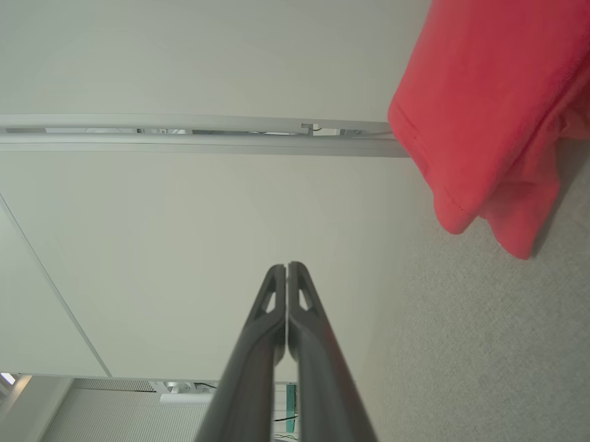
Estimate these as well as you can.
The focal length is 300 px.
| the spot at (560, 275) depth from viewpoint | 16.5cm |
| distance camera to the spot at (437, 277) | 31.5cm |
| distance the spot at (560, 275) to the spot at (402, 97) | 16.7cm |
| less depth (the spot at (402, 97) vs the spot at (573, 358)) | the spot at (573, 358) |
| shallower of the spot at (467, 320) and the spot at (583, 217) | the spot at (583, 217) |
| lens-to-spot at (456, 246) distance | 27.7cm |
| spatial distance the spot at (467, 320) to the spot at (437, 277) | 6.7cm |
